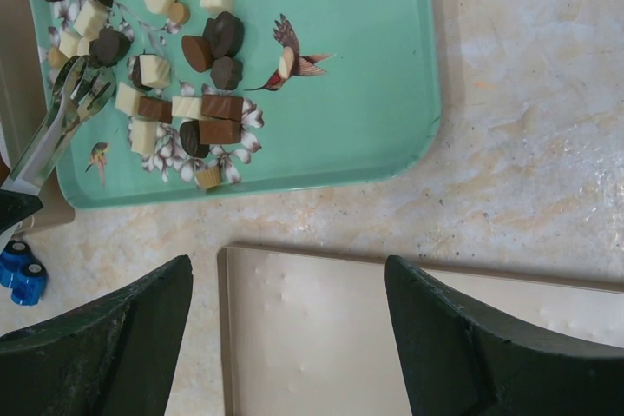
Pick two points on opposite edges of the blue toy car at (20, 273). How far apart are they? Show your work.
True size ~ 5.5 cm
Edges: (6, 286), (37, 260)
Size in pixels = sqrt((37 - 6)**2 + (286 - 260)**2) = 40 px
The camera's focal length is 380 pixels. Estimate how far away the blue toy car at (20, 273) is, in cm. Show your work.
Distance = focal length * true size / size in pixels = 380 * 5.5 / 40 = 52.2 cm
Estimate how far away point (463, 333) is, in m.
0.081
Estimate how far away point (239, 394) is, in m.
0.377
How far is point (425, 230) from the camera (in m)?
0.268
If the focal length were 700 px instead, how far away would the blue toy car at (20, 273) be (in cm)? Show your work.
Distance = focal length * true size / size in pixels = 700 * 5.5 / 40 = 96.2 cm
